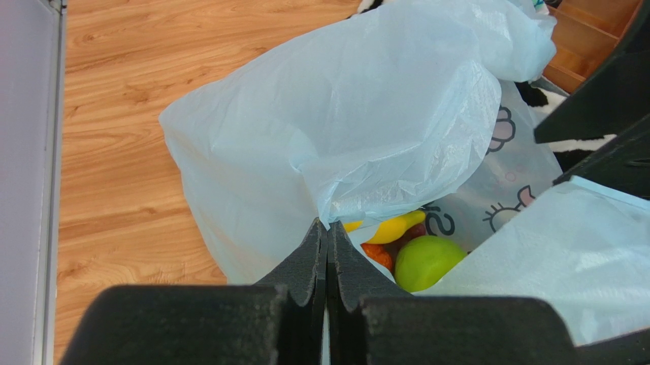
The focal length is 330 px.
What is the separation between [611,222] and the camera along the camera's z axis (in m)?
0.17

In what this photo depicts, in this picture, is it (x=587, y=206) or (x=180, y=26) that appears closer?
(x=587, y=206)

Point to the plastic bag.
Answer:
[344,130]

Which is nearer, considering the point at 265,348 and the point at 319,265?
the point at 265,348

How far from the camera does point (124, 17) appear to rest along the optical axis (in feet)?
1.65

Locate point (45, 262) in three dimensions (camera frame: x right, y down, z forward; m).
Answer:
(-0.375, 0.101, 0.430)

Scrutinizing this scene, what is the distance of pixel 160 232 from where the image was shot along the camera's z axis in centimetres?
39.5

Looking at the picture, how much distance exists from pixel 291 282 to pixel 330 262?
0.067ft

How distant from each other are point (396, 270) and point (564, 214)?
0.17 meters

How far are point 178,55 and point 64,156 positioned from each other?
0.21 metres

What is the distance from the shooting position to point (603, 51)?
431mm

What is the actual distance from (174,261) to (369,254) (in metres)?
0.23

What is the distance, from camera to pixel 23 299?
40.3 centimetres

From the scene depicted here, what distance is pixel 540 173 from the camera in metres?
0.31

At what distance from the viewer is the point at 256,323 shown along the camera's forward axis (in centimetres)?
3.2

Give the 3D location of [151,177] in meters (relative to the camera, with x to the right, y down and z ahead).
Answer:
(-0.227, -0.011, 0.419)

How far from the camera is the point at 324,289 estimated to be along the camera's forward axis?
76mm

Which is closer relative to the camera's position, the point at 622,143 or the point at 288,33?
the point at 622,143
